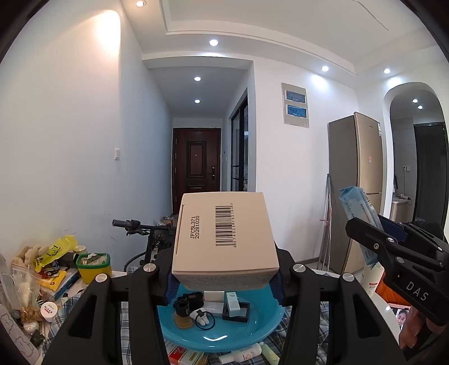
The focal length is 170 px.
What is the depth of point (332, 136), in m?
1.656
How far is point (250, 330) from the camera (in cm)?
32.6
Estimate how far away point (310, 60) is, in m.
1.388
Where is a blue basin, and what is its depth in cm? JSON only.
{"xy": [224, 334], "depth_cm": 31.6}
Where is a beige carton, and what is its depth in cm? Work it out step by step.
Position in the image: (224, 239)
Edges: (175, 240), (274, 242)
Span in pixels = √((274 - 175)² + (242 - 240)²) = 99 px
Physical span ≈ 5.0 cm
Distance = focal length · physical span / span in pixels = 170 · 5.0 / 99 = 8.6 cm
